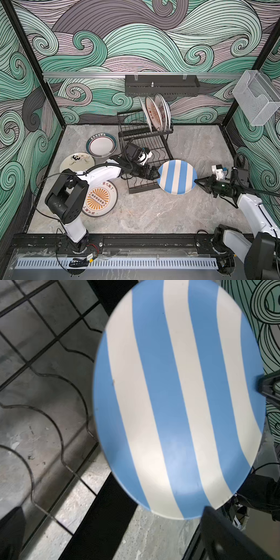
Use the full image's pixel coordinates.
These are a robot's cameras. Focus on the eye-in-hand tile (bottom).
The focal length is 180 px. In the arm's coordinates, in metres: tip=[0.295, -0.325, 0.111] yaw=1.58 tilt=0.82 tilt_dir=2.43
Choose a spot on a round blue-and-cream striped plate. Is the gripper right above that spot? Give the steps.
Round blue-and-cream striped plate: at (177, 394)
Spot straight below the gripper: (54, 475)
Offset right in the image ≈ 0.075 m
Offset up in the image ≈ 0.067 m
Image right, in the arm's axes = (cos(yaw), sin(yaw)) = (cos(1.58), sin(1.58)) = (-0.009, 1.000)
Image up, in the arm's axes = (-sin(yaw), cos(yaw)) = (-1.000, -0.009)
Move = offset right * image right + offset up * image up = 0.075 * (-0.009, 1.000) + 0.067 * (-1.000, -0.009) = (-0.068, 0.074) m
Goal = tip + move = (0.295, -0.325) + (-0.068, 0.074) = (0.227, -0.251) m
Distance to move = sqrt((-0.068)^2 + 0.074^2) = 0.100 m
Lined up (within 0.02 m)? 0.100 >= 0.02, so no
